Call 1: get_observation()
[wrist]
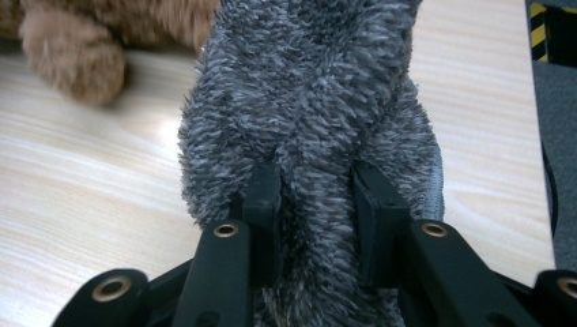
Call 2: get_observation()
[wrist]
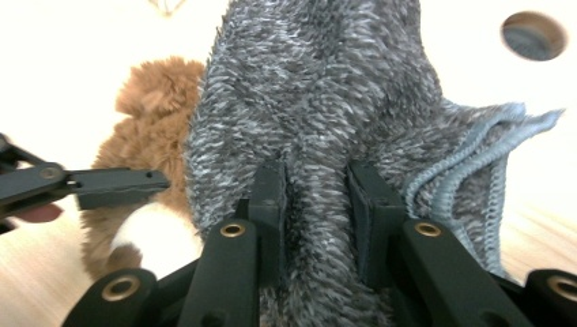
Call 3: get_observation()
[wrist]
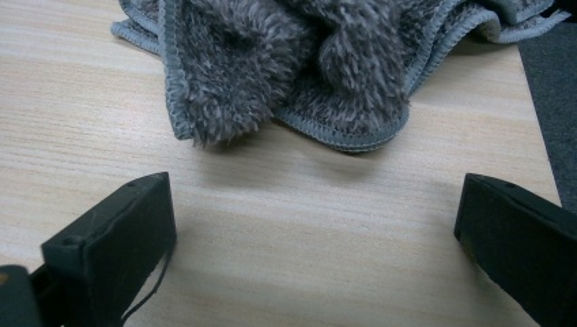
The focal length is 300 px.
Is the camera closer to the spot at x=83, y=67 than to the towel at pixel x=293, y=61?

no

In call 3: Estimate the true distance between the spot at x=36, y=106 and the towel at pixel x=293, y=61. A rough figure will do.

11 centimeters

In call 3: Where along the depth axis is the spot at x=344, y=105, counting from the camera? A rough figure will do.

10 centimeters

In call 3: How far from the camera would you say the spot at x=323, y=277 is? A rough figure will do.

9 centimeters

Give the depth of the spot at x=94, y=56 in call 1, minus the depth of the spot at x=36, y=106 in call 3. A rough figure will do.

9 centimeters

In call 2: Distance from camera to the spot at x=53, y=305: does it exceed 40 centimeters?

no

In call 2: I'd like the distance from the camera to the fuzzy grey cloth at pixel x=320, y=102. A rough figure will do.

10 centimeters

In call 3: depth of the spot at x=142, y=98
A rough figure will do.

12 centimeters

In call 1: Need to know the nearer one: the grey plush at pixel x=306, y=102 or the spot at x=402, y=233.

the spot at x=402, y=233

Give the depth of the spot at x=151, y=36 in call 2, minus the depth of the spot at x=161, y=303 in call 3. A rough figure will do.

18 centimeters

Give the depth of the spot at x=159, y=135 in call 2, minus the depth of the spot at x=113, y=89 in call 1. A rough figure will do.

-8 centimeters

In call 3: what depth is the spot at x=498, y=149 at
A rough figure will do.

11 centimeters

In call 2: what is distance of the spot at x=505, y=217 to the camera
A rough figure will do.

20 centimeters

